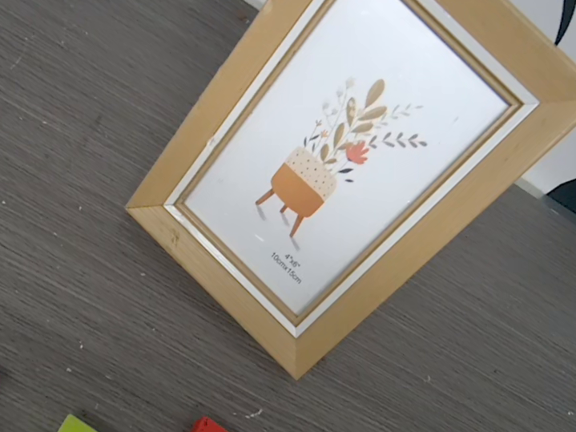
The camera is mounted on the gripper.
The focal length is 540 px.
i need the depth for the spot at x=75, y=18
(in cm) 39.1
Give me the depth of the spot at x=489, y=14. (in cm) 26.9
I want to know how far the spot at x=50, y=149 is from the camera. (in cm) 32.3
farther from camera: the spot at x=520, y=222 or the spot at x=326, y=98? spot at x=520, y=222
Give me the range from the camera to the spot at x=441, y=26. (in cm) 27.7
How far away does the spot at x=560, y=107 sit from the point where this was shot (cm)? 27.0
